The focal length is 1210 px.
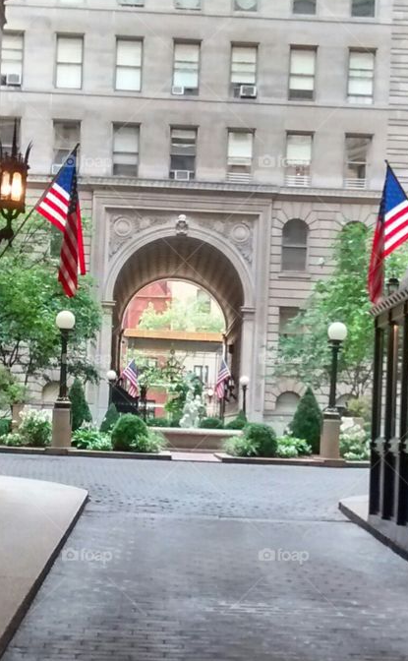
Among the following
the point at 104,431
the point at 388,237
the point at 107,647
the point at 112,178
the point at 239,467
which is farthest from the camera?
the point at 112,178

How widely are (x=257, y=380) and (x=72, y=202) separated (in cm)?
2542

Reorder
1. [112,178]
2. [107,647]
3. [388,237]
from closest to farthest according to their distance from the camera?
1. [107,647]
2. [388,237]
3. [112,178]

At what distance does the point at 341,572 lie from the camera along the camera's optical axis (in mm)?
12004

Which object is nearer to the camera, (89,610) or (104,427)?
(89,610)

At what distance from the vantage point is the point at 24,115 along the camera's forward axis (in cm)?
4678

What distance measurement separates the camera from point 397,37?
4748cm

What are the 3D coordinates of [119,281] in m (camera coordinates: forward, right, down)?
(54.99, -3.85, -2.22)

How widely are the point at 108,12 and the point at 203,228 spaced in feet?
30.4

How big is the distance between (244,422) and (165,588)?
28.9 metres

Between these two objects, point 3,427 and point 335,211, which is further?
point 335,211

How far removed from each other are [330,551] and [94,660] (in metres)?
6.28

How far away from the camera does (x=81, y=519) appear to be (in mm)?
15701

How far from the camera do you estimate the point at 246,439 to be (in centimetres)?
3203

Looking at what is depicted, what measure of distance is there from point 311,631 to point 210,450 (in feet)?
89.7

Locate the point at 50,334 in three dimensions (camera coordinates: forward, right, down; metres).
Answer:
(36.43, -4.62, 0.13)

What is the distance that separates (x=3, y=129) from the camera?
160ft

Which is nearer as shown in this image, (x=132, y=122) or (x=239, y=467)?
(x=239, y=467)

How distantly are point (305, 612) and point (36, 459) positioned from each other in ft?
61.4

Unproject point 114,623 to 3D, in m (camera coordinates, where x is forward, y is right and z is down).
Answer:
(8.96, -0.66, 2.15)

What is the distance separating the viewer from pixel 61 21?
46965 mm

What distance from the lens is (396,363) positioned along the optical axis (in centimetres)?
1462

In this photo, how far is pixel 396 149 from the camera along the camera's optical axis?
156ft
